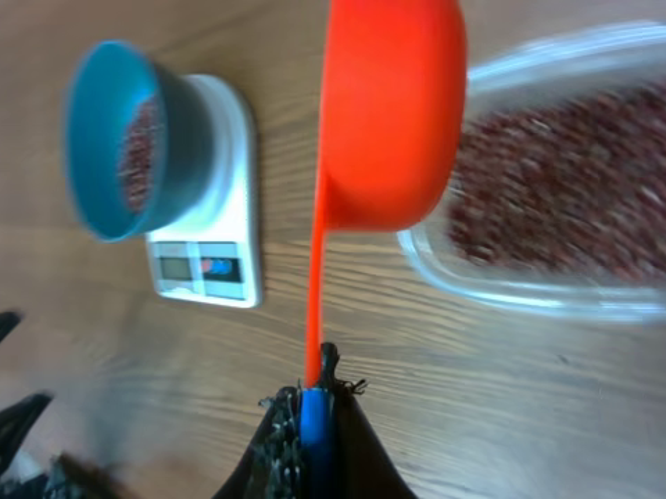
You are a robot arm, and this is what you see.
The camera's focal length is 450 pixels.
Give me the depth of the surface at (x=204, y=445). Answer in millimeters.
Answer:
~488 millimeters
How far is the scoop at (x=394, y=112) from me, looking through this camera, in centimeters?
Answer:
~9.8 centimeters
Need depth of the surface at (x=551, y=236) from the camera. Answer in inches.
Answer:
~9.4 inches
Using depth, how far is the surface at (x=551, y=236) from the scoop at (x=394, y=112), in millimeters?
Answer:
~175 millimeters
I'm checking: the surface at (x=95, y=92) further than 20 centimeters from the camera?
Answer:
yes
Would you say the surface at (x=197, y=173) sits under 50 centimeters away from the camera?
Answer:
yes
